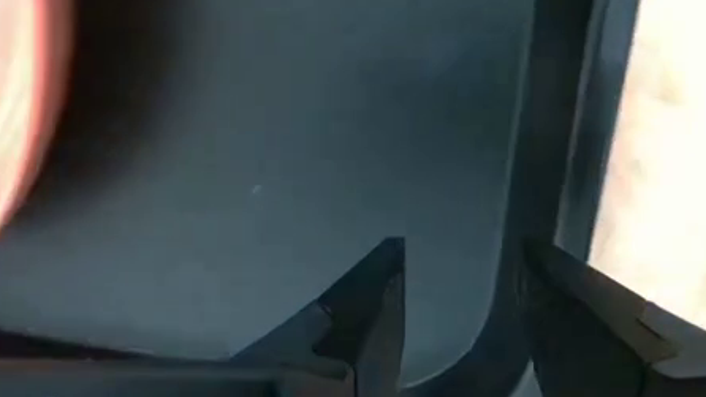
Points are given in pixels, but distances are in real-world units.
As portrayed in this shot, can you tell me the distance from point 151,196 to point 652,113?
5.85 inches

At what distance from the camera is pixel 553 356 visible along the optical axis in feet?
0.27

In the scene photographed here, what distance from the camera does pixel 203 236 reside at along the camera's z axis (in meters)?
0.17

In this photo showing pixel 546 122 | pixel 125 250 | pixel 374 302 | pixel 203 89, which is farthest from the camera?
pixel 125 250

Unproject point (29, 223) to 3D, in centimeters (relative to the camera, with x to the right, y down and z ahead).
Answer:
(-10.4, 0.8, 17.7)

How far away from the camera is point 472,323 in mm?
152

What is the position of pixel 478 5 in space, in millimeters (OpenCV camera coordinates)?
(32, -49, 123)

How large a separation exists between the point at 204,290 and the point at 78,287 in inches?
1.78

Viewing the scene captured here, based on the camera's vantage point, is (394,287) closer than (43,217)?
Yes

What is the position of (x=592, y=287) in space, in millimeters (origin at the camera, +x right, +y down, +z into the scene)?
(37, 14, 76)

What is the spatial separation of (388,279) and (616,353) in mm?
35

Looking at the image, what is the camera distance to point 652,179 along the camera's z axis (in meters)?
0.14

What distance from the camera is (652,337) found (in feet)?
0.20

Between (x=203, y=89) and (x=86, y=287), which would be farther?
(x=86, y=287)

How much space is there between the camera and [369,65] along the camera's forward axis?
135 millimetres

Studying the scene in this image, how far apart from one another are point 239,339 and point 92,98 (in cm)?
8.7

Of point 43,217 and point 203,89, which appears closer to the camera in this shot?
point 203,89

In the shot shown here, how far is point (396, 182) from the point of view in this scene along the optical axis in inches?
5.66

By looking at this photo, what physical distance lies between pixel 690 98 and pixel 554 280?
0.08 metres

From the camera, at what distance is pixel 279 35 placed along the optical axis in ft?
0.45

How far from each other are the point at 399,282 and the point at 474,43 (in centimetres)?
7.0

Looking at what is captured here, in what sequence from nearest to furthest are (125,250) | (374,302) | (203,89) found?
(374,302) < (203,89) < (125,250)

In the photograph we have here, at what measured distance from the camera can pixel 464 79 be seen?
13.0 cm
